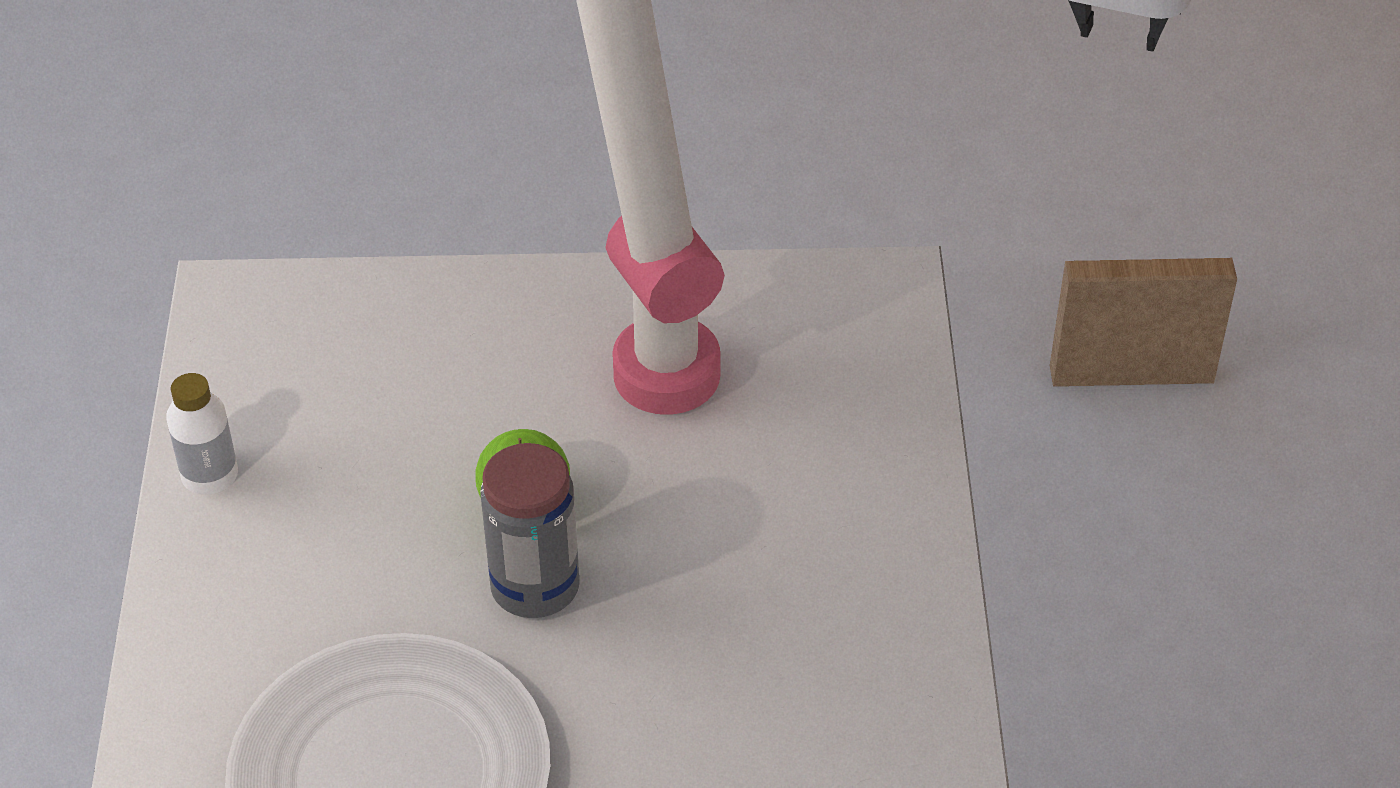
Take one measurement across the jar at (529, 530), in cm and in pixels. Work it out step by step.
True span ≈ 6.8 cm
Opposite edges: (485, 535), (575, 525)
Span in the image = √((575 − 485)² + (535 − 525)²) = 91 px
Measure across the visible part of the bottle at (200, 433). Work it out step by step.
True span ≈ 4.7 cm
Opposite edges: (171, 440), (228, 427)
Span in the image = √((228 − 171)² + (440 − 427)²) = 58 px
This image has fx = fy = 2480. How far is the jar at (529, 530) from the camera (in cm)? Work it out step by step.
Distance = focal length × true span / span in the image = 2480 × 6.8 / 91 = 185.3 cm
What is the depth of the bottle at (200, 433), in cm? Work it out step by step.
Distance = focal length × true span / span in the image = 2480 × 4.7 / 58 = 201.0 cm
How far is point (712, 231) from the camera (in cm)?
354.7
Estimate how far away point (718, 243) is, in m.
3.530
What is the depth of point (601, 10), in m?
1.774
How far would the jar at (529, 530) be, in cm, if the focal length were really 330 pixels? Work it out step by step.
Distance = focal length × true span / span in the image = 330 × 6.8 / 91 = 24.7 cm
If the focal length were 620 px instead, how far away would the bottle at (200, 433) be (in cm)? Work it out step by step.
Distance = focal length × true span / span in the image = 620 × 4.7 / 58 = 50.2 cm
